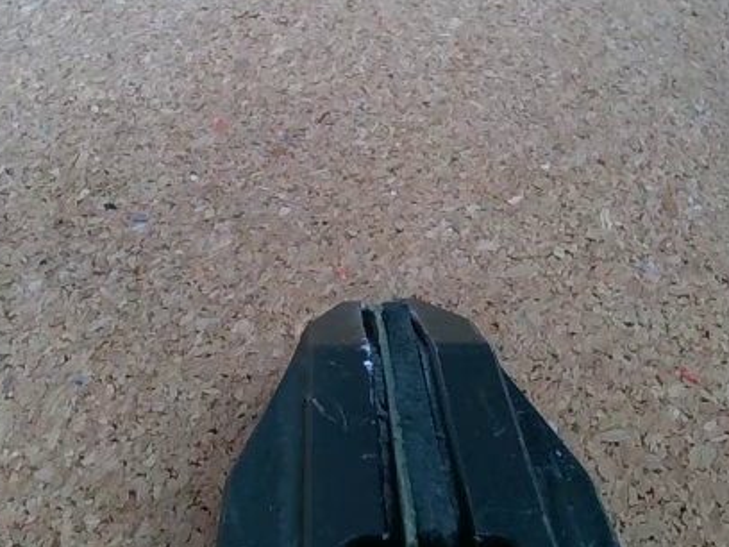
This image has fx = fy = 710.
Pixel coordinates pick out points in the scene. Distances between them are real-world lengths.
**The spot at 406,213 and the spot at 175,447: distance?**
5.8 cm.

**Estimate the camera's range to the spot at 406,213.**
12.8 cm.

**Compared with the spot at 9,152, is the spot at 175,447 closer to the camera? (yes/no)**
Yes.

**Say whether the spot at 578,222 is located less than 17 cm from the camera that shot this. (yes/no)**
Yes.

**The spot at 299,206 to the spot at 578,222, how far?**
5.0 cm.

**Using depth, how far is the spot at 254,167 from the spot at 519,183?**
5.0 cm.

